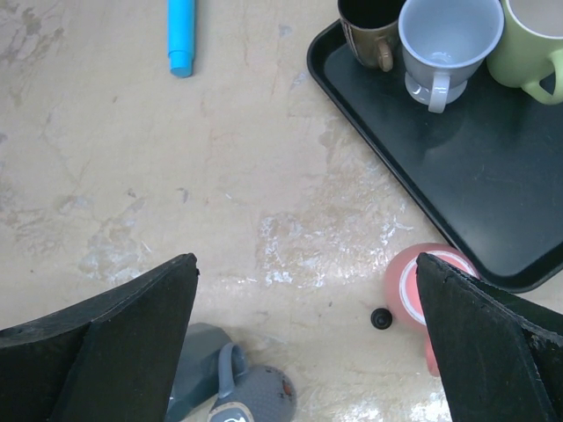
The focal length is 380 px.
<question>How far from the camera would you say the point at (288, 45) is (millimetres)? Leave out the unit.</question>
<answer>461</answer>
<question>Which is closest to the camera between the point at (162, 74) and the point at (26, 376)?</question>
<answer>point at (26, 376)</answer>
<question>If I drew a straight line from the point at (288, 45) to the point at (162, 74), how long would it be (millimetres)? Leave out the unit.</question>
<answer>165</answer>
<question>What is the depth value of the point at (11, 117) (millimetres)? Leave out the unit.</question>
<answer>546</answer>
